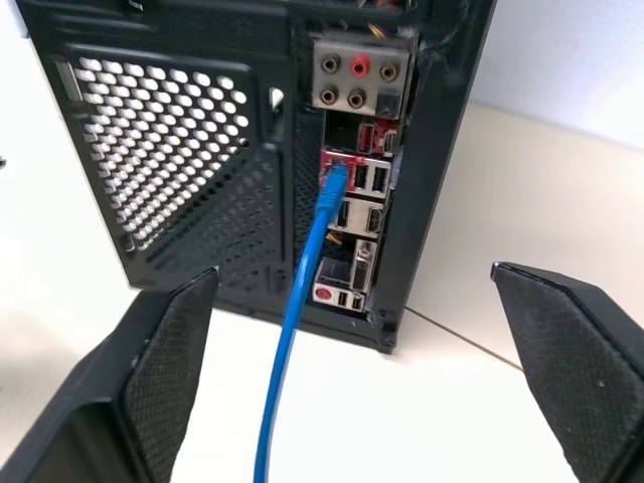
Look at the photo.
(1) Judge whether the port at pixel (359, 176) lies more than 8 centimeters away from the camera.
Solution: Yes.
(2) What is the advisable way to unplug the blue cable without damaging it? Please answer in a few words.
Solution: Grip the plug, not the cord
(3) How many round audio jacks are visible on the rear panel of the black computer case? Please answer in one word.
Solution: Five
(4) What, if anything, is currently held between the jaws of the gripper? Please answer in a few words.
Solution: Nothing; the jaws are open
